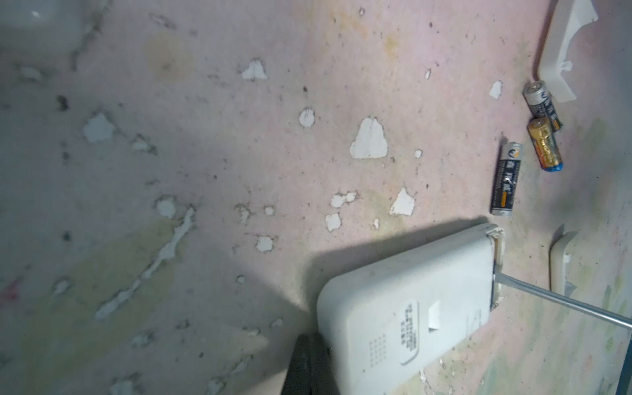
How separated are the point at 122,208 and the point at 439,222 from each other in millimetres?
145

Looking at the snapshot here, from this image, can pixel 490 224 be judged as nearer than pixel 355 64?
No

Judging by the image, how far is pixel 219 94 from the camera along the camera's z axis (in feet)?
0.239

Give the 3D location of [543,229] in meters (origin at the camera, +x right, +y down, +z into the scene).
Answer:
(0.196, 0.010, 0.183)

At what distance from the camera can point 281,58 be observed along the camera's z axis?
0.080 metres

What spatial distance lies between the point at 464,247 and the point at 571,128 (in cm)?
17.2

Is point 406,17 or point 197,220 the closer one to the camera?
point 197,220

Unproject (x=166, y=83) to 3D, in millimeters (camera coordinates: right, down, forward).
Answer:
(-43, -37, 67)

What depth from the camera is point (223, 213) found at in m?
0.078

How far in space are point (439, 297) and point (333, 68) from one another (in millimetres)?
107

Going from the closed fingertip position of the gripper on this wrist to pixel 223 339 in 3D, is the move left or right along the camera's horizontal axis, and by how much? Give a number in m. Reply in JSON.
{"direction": "left", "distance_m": 0.031}

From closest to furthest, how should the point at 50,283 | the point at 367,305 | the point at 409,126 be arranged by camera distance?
1. the point at 50,283
2. the point at 367,305
3. the point at 409,126

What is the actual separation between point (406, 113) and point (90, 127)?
119 mm

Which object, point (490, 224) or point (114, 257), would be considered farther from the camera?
point (490, 224)

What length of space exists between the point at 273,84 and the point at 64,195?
0.069 m

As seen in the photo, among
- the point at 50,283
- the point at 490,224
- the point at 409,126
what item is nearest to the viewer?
the point at 50,283

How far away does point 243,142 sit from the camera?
7.8cm

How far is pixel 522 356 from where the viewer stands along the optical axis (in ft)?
0.648

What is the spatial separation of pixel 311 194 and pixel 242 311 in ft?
0.164

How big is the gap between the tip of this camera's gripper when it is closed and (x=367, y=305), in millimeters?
31

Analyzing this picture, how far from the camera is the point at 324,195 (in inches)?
3.69

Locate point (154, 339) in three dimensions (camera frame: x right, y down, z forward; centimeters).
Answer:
(-5.1, 3.8, 7.4)

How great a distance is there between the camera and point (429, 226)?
12.4 cm

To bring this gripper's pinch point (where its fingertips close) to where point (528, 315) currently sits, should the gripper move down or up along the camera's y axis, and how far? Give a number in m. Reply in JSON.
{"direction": "down", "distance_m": 0.030}

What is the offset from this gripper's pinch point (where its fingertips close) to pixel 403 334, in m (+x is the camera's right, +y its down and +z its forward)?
(0.043, -0.002, 0.003)

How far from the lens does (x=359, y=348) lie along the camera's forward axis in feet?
0.285

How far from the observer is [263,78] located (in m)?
0.078
